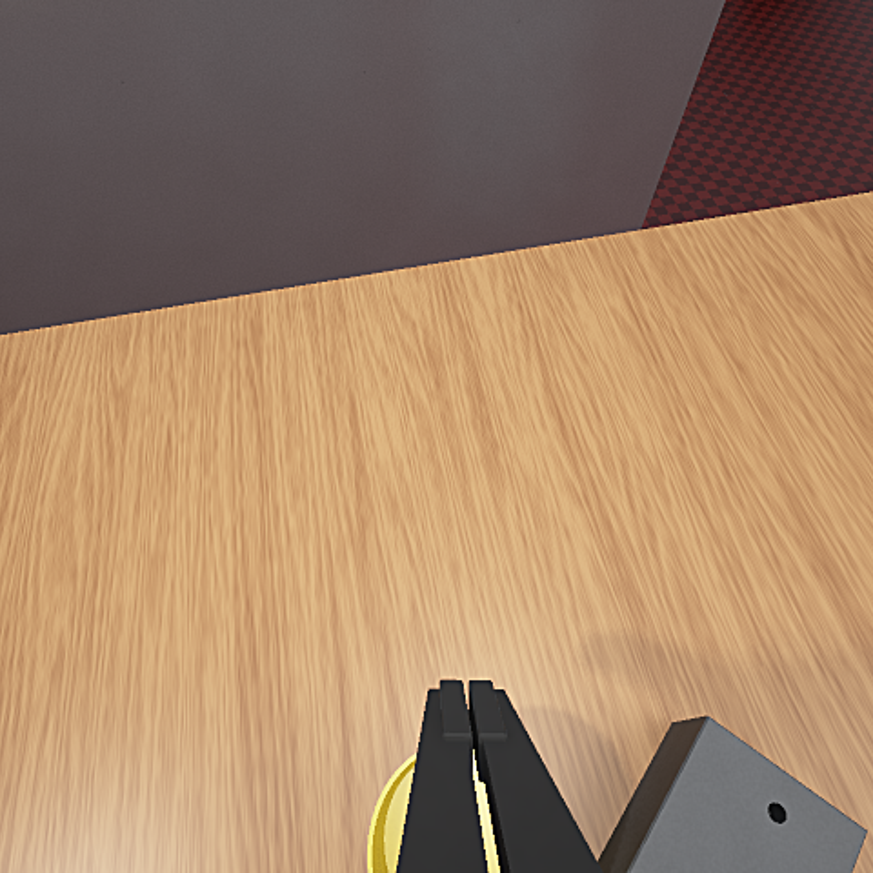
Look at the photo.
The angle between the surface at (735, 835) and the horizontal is 0°.
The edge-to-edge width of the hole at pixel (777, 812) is 4 mm.
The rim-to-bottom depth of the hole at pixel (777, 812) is 8 mm.
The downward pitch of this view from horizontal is 60°.
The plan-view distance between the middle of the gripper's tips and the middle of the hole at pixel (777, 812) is 78 mm.
